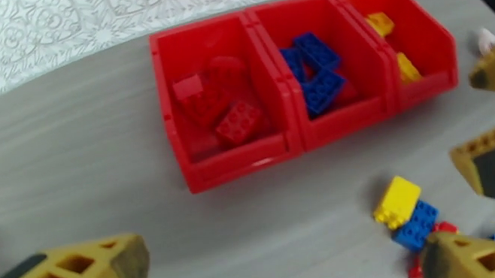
Suppose the blue block at 318,55 and the blue brick at 410,236 trade spots. Would the blue block at 318,55 then be the one farther right in the image?
Yes.

When passing the red studded plastic brick at 237,128 over to the blue brick at 410,236, does the object travel leftward in the photo?
No.

A tool is carried from the yellow brick at 393,210 straight over to the red studded plastic brick at 237,128. Does it head right or left in the picture?
Left.

Does moving the yellow brick at 393,210 to the image centre require decreasing its x-coordinate?
Yes.

